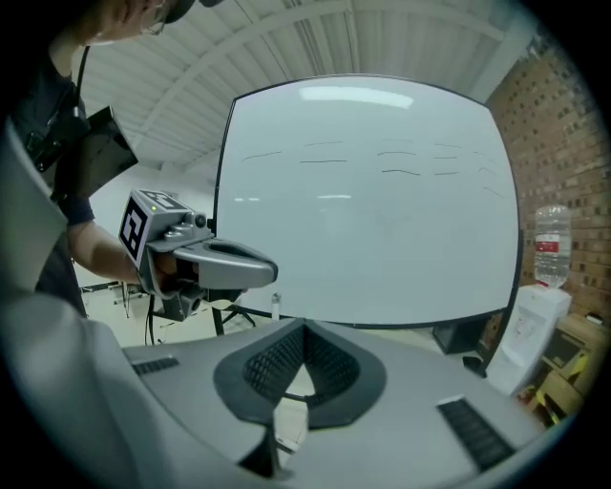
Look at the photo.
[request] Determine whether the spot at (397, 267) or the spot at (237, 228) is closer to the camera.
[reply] spot at (397, 267)
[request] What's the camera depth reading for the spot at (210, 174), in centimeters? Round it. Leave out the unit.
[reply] 352
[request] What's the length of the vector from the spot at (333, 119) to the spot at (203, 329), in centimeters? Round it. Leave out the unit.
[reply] 211
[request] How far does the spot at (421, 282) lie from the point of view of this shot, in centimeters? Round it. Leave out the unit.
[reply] 30
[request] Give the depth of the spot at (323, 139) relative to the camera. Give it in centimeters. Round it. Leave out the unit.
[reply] 33
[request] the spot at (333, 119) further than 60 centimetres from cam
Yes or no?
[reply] no
